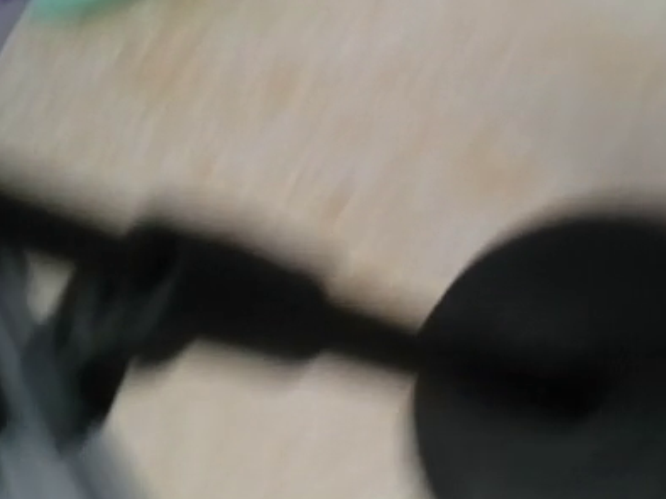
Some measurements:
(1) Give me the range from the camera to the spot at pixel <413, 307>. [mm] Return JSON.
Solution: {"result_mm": 275}
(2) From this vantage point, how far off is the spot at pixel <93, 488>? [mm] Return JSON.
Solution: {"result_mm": 362}
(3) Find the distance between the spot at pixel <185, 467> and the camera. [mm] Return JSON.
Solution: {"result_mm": 326}
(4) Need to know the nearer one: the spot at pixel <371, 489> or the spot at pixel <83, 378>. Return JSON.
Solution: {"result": "spot at pixel <83, 378>"}
